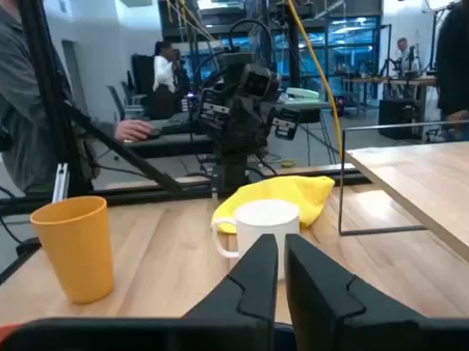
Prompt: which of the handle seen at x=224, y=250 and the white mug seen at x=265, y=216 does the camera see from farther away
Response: The handle.

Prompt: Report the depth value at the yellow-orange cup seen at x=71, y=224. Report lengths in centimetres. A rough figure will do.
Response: About 38 centimetres.

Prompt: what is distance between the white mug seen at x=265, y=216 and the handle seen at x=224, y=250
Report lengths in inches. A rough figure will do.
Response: About 4 inches.

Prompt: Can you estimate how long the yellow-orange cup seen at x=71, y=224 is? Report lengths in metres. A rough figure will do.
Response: About 0.14 metres.

